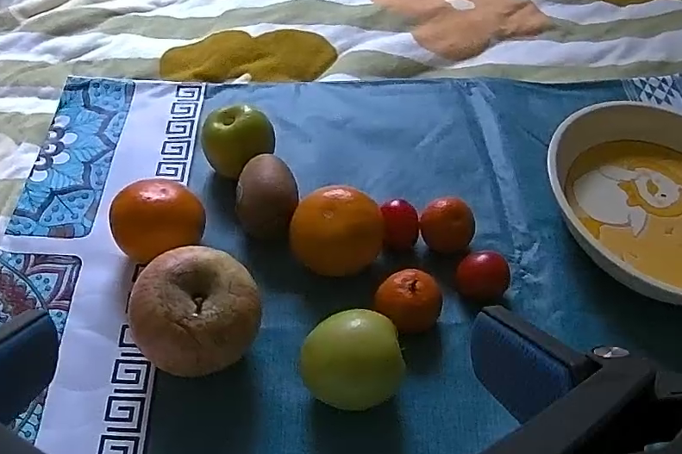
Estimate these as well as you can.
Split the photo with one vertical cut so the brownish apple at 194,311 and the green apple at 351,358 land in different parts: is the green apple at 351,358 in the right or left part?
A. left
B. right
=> B
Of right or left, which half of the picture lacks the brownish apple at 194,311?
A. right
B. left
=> A
